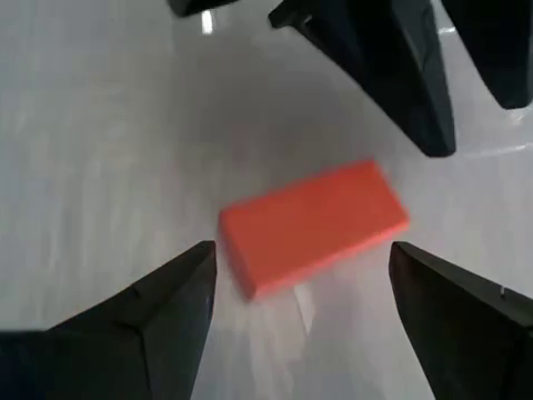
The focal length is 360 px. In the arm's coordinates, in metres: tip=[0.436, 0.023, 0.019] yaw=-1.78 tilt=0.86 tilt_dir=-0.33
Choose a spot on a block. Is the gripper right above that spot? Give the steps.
Block: pixel (313, 227)
Where the gripper would land: (293, 271)
Offset right in the image ≈ 0.008 m
Offset up in the image ≈ 0.016 m
Image right, in the arm's axes = (cos(yaw), sin(yaw)) = (cos(-1.78), sin(-1.78)) = (-0.208, -0.978)
Image up, in the arm's axes = (-sin(yaw), cos(yaw)) = (0.978, -0.208)
Move = offset right × image right + offset up × image up = 0.008 × (-0.208, -0.978) + 0.016 × (0.978, -0.208) = (0.014, -0.011) m
Goal = tip + move = (0.436, 0.023) + (0.014, -0.011) = (0.450, 0.012) m
Length of the move = √(0.014² + (-0.011)²) = 0.018 m
Lined up (within 0.02 m)? 0.018 < 0.02, so yes
